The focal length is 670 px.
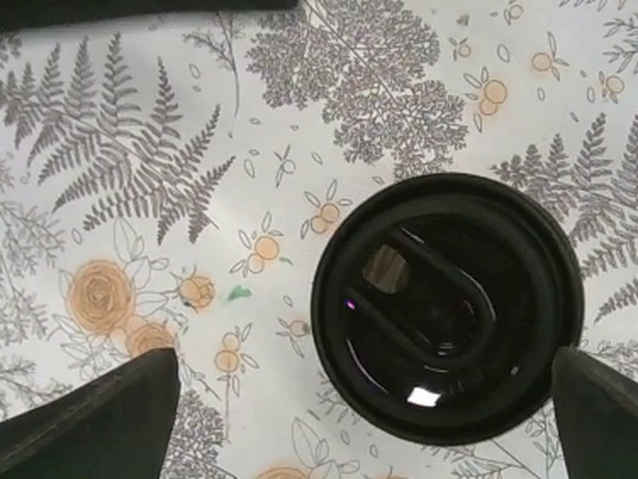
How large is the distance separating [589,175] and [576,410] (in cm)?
19.0

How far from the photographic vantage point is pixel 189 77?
355 mm

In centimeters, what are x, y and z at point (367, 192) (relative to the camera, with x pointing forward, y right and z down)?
(32.2, 2.4, -2.2)

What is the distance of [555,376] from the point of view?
14.2 centimetres

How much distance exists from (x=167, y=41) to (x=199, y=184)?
3.05 inches

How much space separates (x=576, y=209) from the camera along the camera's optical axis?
292mm

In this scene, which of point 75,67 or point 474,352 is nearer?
point 474,352

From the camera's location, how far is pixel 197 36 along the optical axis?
0.355m

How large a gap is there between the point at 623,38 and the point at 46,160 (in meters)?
0.301

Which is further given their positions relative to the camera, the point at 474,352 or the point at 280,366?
the point at 280,366

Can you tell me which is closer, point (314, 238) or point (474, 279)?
point (474, 279)

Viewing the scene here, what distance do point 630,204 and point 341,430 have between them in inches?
6.68

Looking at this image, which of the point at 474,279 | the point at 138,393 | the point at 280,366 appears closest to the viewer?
the point at 138,393

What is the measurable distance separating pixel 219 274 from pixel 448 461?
5.74 inches

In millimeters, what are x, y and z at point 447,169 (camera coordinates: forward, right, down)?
(311, 60, -33)

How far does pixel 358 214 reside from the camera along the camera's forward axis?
8.67 inches

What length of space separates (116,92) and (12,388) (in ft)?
0.567

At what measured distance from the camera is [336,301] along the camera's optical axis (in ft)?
0.694

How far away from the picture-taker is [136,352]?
0.356 m

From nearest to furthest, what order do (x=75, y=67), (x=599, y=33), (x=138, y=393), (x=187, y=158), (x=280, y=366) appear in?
(x=138, y=393) → (x=599, y=33) → (x=280, y=366) → (x=187, y=158) → (x=75, y=67)

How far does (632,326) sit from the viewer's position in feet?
0.925

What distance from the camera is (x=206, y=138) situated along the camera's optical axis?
35.0 centimetres

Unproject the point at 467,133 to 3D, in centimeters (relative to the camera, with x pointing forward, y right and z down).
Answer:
(30.9, 6.9, -4.9)
